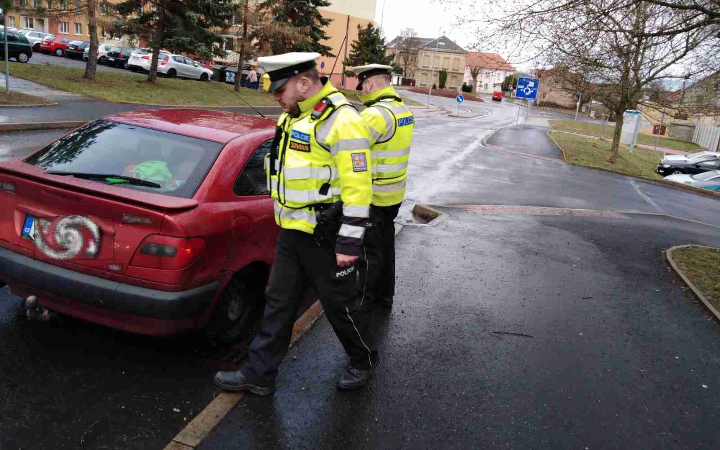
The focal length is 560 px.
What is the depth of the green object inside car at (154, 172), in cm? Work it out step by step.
Edge pixels: (132, 168), (172, 178)
True size ≈ 27.5 cm
Size in the image = √((172 − 132)² + (178 − 168)²) = 41 px
Depth = focal length × true size ÷ size in the image = 560 × 27.5 ÷ 41 = 375.6 cm
